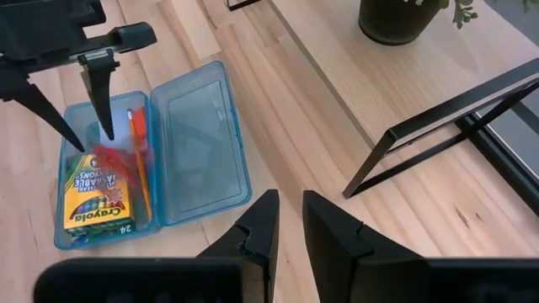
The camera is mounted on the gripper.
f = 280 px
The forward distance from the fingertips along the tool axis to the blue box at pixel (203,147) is 11.3 in.
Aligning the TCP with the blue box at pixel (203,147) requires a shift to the left.
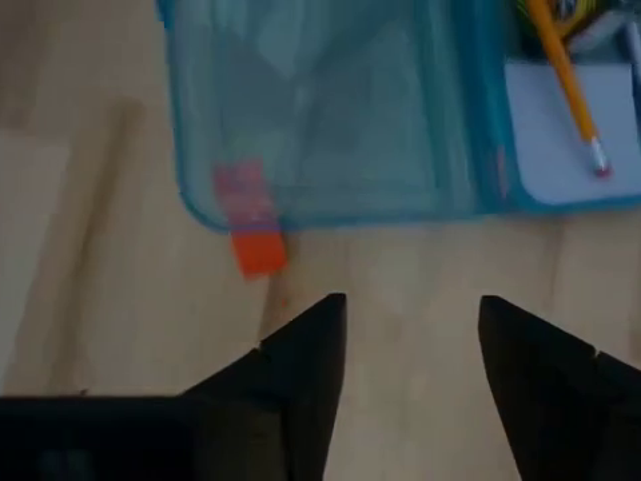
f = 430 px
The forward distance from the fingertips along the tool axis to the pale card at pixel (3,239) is 2.6 in.
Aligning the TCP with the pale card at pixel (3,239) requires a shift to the left.
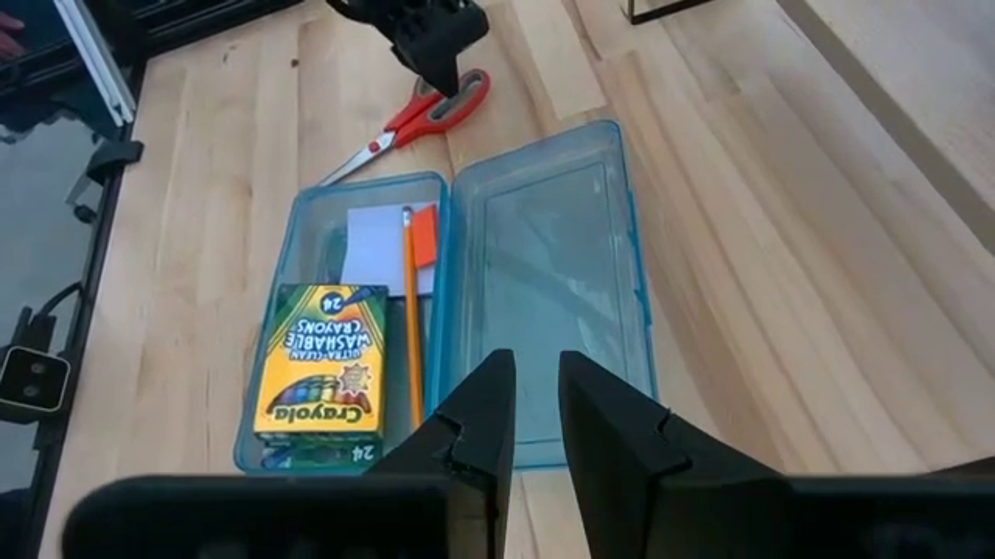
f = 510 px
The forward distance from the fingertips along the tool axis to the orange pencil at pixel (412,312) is 8.8 in.
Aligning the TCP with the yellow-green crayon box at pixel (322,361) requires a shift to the left.
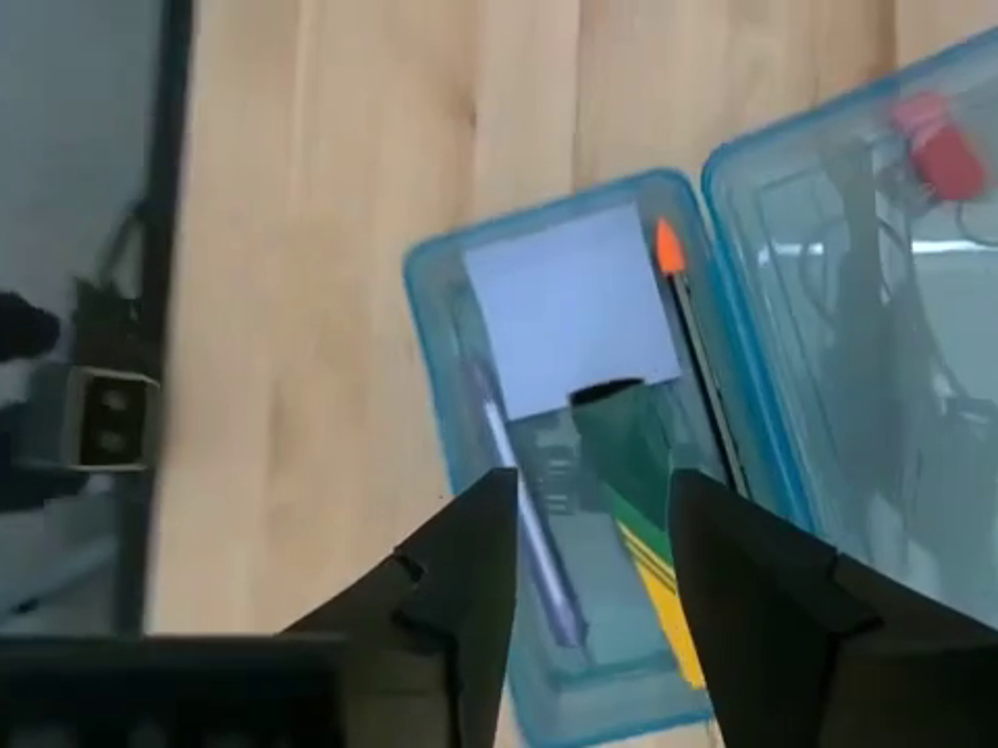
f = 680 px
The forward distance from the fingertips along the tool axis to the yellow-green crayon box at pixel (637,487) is 3.8 in.
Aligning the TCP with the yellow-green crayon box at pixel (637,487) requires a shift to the right.
